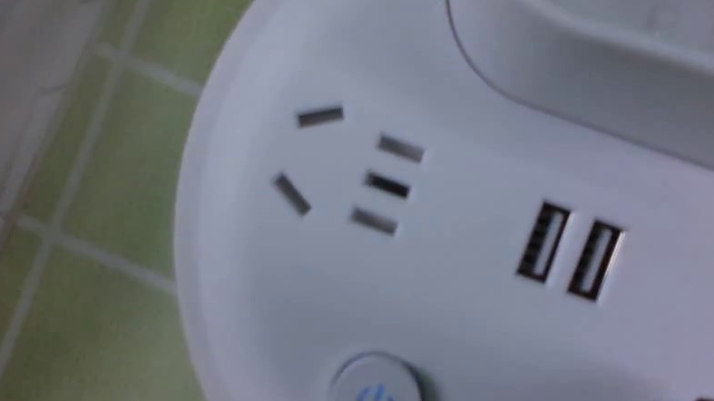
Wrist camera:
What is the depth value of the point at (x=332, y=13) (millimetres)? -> 137 mm.
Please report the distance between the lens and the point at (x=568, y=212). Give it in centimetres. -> Roughly 13.2 cm from the viewpoint.
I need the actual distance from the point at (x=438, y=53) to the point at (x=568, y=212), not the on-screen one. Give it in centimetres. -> Around 3.3 cm, point to point.
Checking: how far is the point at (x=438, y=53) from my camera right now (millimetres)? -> 134 mm, roughly.
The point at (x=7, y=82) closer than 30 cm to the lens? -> yep
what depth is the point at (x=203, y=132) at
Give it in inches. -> Its depth is about 5.6 in.
